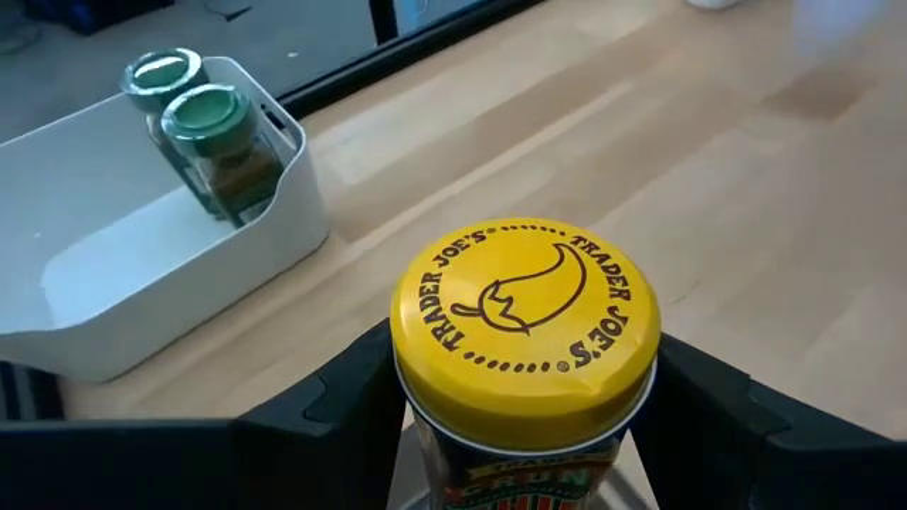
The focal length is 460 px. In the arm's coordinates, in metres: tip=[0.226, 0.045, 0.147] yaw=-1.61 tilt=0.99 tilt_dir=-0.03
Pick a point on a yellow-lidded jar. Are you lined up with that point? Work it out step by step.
Yellow-lidded jar: at (525, 319)
Going straight down, the gripper lands at: (499, 339)
Gap right in the picture ~ 0.002 m
Gap up in the picture ~ -0.011 m (measured parallel to the ground, though from here the point appears above the landing spot)
Picture right, in the arm's axes = (cos(yaw), sin(yaw)) = (cos(-1.61), sin(-1.61)) = (-0.039, -0.999)
Picture up, in the arm's axes = (-sin(yaw), cos(yaw)) = (0.999, -0.039)
Move = gap right * picture right + gap up * picture up = 0.002 * (-0.039, -0.999) + (-0.011) * (0.999, -0.039) = (-0.011, -0.002) m
Goal = tip + move = (0.226, 0.045) + (-0.011, -0.002) = (0.215, 0.043) m
Distance to move = sqrt((-0.011)**2 + (-0.002)**2) = 0.011 m
Lined up (within 0.02 m)? 0.011 < 0.02, so yes
